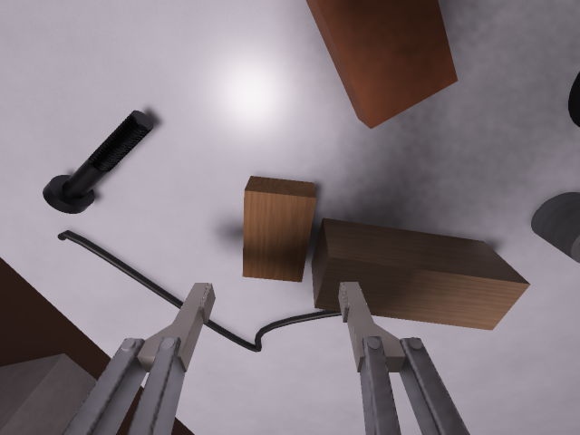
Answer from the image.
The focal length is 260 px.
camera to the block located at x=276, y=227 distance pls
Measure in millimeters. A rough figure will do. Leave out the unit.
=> 152
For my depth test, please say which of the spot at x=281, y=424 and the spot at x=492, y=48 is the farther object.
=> spot at x=281, y=424
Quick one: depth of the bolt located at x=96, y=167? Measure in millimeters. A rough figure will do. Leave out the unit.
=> 142
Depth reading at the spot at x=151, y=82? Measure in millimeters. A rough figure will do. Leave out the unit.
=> 136
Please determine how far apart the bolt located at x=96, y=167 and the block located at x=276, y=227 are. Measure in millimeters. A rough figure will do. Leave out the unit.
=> 104
